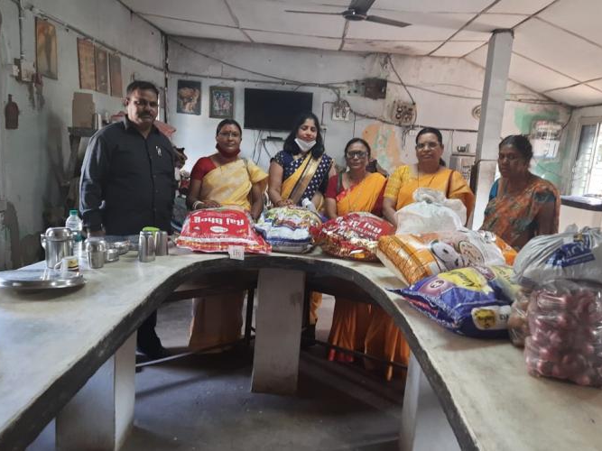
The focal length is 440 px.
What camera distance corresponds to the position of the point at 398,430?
7.76 ft

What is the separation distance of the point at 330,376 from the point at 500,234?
4.65ft

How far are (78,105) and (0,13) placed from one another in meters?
0.95

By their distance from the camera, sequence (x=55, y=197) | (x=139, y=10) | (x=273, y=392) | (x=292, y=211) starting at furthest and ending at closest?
(x=139, y=10) > (x=55, y=197) > (x=273, y=392) > (x=292, y=211)

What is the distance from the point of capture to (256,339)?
266cm

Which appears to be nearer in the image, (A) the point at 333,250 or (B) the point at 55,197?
(A) the point at 333,250

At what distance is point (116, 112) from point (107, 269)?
9.96ft

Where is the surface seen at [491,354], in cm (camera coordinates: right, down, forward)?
(50, 34, 113)

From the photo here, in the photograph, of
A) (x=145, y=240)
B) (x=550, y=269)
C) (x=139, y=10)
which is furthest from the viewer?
(x=139, y=10)

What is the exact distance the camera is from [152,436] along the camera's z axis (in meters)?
2.23

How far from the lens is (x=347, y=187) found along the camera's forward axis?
2.85m

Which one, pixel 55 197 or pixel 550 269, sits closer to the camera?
pixel 550 269

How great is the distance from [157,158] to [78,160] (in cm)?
127

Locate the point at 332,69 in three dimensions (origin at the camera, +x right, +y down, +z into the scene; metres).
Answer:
(0.44, -2.16, 6.10)

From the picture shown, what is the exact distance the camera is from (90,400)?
204 centimetres

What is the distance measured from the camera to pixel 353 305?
9.76 ft

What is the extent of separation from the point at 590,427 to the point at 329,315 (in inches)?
131

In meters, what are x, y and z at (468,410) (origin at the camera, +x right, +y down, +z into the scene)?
(0.34, 0.38, 0.88)

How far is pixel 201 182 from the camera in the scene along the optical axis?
291 cm

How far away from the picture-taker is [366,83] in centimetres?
606

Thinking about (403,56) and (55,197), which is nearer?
(55,197)

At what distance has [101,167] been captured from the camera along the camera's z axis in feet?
7.65

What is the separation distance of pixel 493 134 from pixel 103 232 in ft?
12.2
